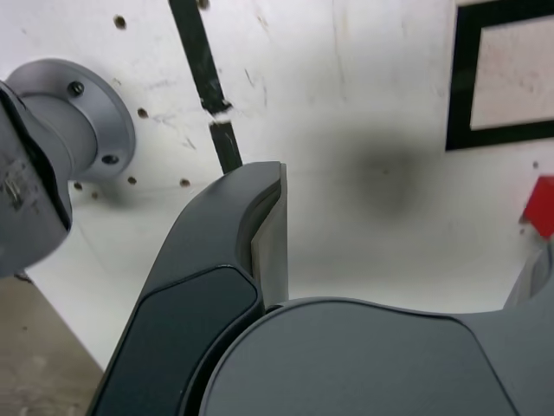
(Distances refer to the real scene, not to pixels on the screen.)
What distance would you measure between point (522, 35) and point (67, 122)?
0.316 m

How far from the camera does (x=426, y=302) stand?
1.200 feet

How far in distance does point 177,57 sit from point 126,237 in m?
0.193

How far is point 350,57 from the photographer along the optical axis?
0.236m

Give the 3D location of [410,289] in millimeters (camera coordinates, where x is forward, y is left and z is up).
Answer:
(358, -145, -86)

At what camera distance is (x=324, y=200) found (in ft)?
0.999

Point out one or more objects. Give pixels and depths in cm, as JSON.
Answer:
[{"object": "red cube", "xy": [544, 204], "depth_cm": 27.4}]

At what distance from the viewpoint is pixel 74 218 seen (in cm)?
34.3

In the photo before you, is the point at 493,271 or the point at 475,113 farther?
the point at 493,271

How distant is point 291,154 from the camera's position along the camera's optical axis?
28.2 cm

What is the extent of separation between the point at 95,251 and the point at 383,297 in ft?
1.043

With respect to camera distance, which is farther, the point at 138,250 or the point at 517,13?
the point at 138,250

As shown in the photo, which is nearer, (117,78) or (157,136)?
(117,78)

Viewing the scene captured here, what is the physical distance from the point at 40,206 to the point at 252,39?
0.176 meters

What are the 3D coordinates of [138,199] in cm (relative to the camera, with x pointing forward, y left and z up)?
(32.2, 13.0, 0.8)

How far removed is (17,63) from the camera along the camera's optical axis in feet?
0.855

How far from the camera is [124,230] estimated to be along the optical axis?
34.5 cm

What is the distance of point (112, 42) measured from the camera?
24.5 centimetres
